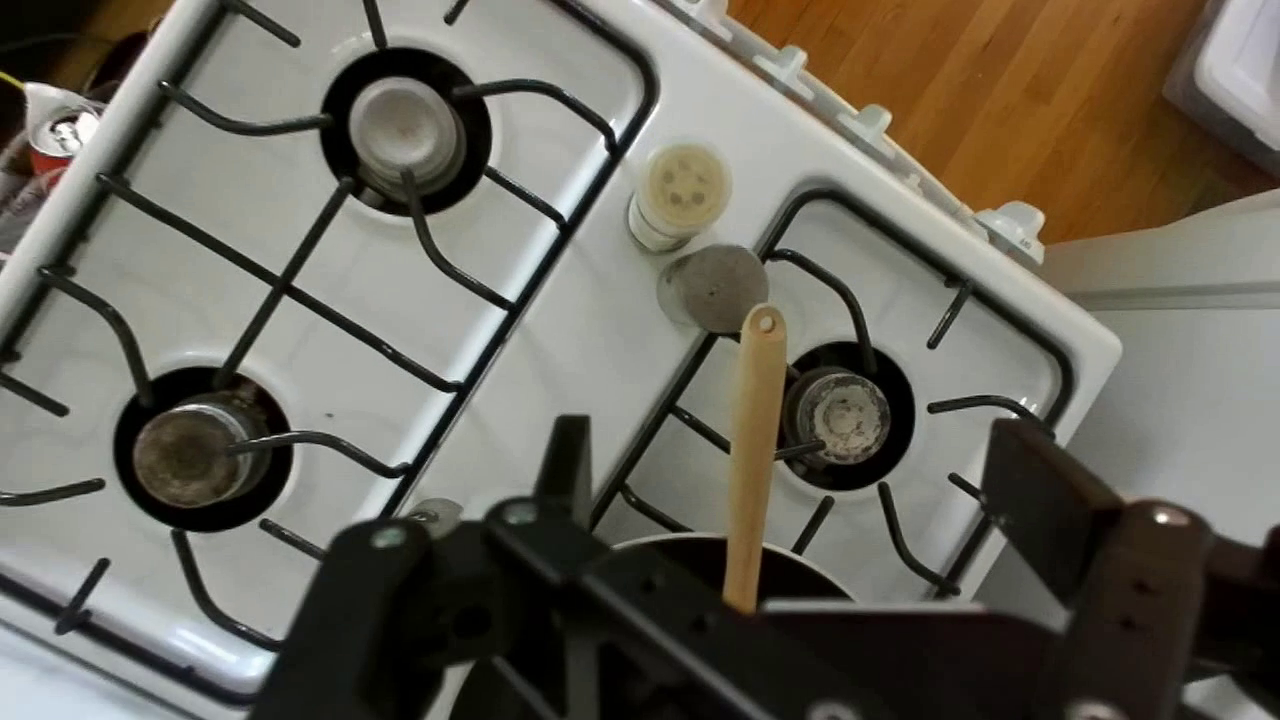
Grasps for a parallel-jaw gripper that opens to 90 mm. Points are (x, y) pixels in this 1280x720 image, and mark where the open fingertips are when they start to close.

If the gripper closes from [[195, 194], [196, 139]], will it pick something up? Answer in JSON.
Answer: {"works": false, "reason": "finger_hits_object"}

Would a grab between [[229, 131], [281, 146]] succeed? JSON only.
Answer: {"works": false, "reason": "too_narrow"}

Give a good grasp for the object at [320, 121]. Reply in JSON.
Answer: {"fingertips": [[251, 163], [260, 114]]}

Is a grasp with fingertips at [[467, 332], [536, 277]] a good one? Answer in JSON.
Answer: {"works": true}

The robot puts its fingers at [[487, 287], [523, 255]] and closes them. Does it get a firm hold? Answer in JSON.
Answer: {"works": false, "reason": "finger_hits_object"}

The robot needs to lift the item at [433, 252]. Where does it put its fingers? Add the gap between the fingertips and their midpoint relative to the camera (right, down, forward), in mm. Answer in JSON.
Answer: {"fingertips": [[422, 273], [463, 243]], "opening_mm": 29, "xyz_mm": [-119, -62, 431]}

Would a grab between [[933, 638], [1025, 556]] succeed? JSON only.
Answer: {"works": false, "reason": "misses"}

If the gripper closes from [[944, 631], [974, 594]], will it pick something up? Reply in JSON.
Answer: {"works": false, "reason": "misses"}

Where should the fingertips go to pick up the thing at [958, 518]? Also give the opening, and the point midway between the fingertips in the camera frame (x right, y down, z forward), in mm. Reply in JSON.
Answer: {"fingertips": [[885, 572], [914, 537]], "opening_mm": 30, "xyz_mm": [168, 126, 483]}

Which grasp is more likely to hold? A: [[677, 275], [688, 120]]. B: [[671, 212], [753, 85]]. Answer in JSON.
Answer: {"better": "A", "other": "finger_hits_object"}

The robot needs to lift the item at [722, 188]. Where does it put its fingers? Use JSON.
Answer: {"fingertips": [[628, 149], [719, 242]]}

